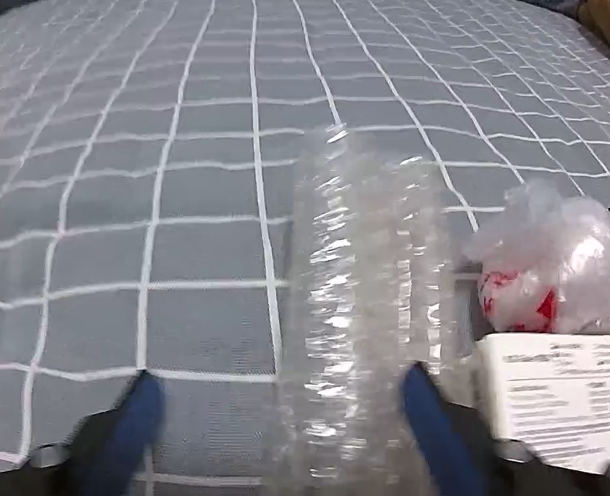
In the real scene, the spot at pixel (113, 347) and the spot at pixel (31, 356) are separated by 3.6 cm, point to point.
The estimated distance from the spot at pixel (113, 321) to the spot at pixel (281, 312) is 6.3 cm.
Out of the spot at pixel (155, 149) and the spot at pixel (113, 347), the one further from the camera is the spot at pixel (155, 149).
